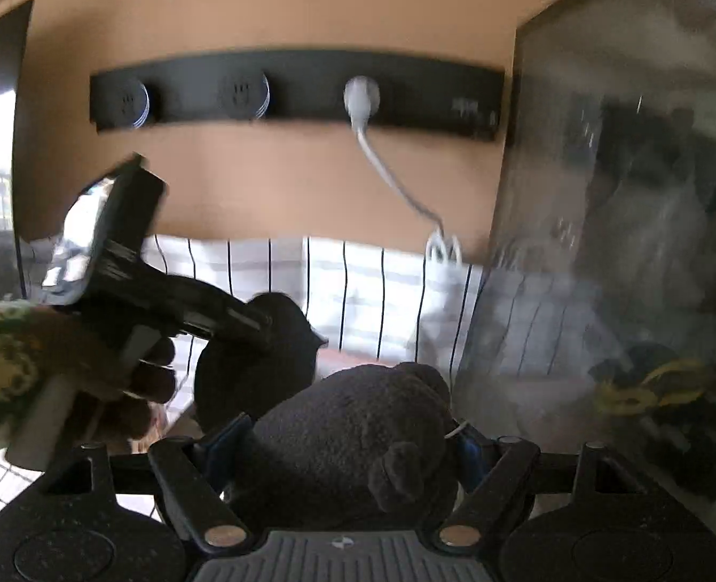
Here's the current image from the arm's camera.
How far does the black socket strip at x=295, y=93 lie from the point of view of this shot (millimetres)? Just the number. 364
How far does the tan wall at x=284, y=179 lie from the point of view of this shot (millimetres)? Just the number. 428
From this vantage point, how far off is the dark glossy panel at x=631, y=232 (millimetres)? Just the number. 162
hey which is further back, the surface at x=635, y=181 or the dark brown plush toy at x=338, y=435 surface at x=635, y=181
Seen from the camera, which is farther off, the surface at x=404, y=443 or the surface at x=338, y=324? surface at x=338, y=324
How much distance separates the camera from the surface at x=387, y=127 (millimetres)? Just the number. 388
Could you estimate how far the surface at x=313, y=426 is from the camera (millimetres)? Just the number. 97
